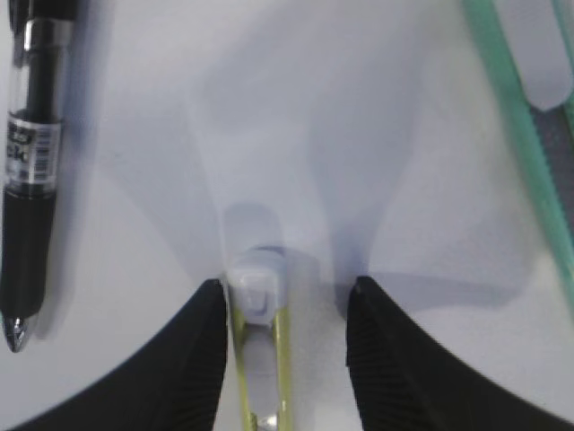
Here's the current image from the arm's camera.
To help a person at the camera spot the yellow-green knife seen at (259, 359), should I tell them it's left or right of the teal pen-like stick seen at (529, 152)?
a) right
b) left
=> b) left
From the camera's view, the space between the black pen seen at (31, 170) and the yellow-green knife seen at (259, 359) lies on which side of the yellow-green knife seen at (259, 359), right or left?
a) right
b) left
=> b) left
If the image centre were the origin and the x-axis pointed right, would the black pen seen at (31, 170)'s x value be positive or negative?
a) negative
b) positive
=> a) negative
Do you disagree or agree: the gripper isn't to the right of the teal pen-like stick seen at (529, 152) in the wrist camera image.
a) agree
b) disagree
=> a) agree
